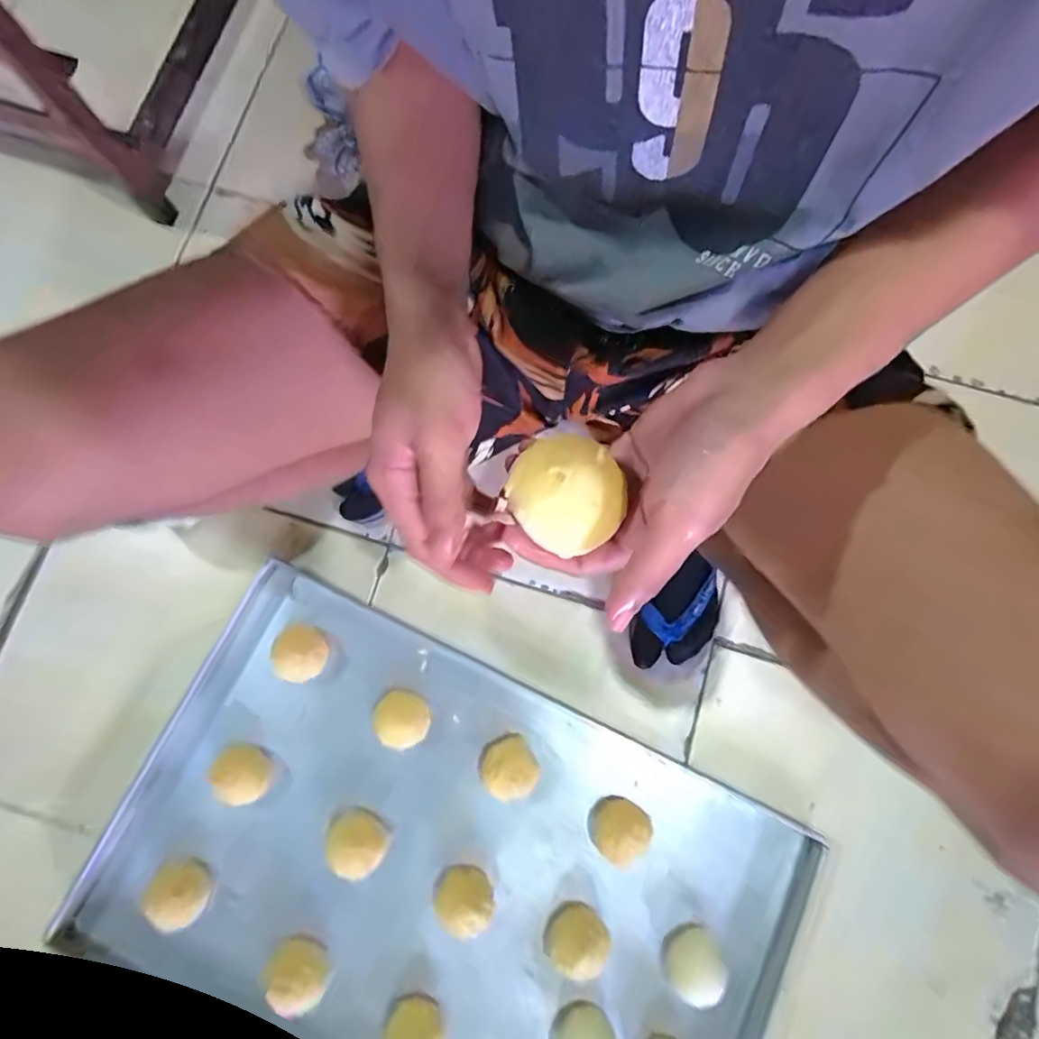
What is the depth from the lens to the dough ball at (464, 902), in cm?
57.2
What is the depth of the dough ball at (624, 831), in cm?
57.3
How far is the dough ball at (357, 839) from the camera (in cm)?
58.0
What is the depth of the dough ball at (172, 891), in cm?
57.2
